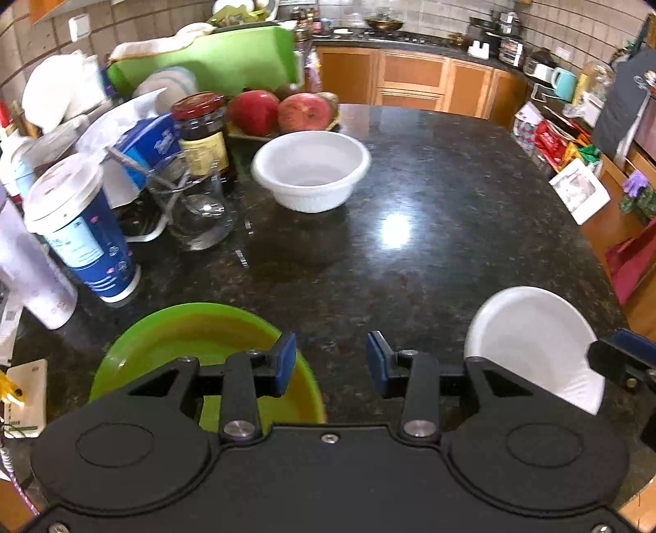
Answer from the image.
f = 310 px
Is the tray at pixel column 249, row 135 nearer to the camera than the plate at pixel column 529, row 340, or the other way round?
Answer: plate
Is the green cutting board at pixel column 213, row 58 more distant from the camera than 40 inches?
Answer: no
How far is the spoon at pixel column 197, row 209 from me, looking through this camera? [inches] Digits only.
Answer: 11.9
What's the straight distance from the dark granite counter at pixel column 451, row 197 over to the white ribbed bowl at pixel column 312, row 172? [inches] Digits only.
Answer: 7.3
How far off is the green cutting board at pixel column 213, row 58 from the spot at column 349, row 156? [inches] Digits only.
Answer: 15.1
